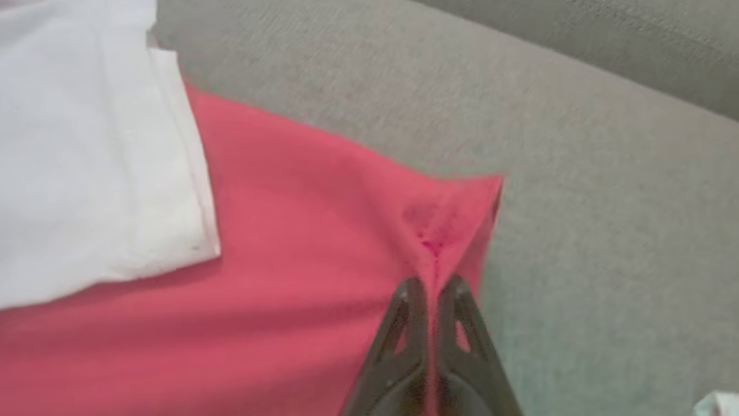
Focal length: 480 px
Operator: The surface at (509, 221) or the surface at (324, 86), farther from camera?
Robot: the surface at (324, 86)
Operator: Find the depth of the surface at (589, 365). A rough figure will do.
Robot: 143 mm
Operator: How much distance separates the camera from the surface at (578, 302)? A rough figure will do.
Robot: 155 mm
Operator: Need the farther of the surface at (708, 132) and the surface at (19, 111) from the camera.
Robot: the surface at (708, 132)
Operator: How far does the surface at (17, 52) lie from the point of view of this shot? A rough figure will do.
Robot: 158 mm
